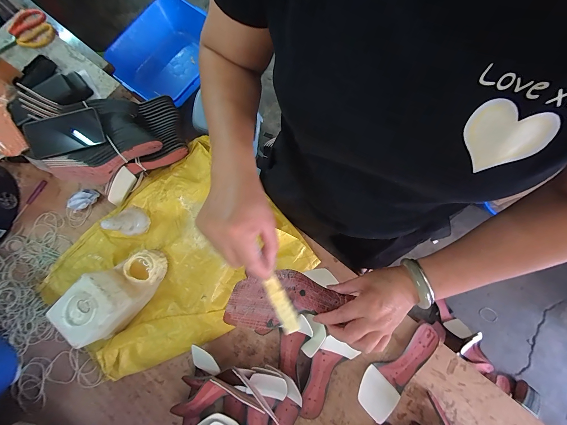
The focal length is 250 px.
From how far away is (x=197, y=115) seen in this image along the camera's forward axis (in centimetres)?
114.5

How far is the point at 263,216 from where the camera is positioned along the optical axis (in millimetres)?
272

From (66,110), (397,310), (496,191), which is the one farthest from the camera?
(66,110)

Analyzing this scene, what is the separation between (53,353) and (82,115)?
58.8 centimetres

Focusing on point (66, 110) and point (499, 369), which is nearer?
point (66, 110)

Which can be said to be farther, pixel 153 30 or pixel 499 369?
pixel 153 30

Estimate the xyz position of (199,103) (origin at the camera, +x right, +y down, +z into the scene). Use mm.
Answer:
(-395, -512, 1165)

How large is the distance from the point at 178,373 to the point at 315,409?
0.327m

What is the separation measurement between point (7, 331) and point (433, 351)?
1033mm

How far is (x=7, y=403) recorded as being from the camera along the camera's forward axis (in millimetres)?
580

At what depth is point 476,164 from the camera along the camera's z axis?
179 millimetres

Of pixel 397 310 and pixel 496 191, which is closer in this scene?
pixel 496 191

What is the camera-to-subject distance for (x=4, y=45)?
69.3cm

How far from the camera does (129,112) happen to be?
1.911 feet

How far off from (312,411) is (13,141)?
0.940m

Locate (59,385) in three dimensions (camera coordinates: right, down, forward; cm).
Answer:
(-53.3, 41.3, 59.2)

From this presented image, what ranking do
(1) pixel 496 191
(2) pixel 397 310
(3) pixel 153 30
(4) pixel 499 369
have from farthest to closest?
(3) pixel 153 30, (4) pixel 499 369, (2) pixel 397 310, (1) pixel 496 191

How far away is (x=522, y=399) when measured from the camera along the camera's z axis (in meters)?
1.131

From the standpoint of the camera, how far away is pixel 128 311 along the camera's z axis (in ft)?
1.867

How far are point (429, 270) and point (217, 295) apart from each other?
0.442 meters

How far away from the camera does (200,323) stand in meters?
0.566

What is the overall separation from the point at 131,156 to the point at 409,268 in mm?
618

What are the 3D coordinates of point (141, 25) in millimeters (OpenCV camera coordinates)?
(-787, -1038, 1384)
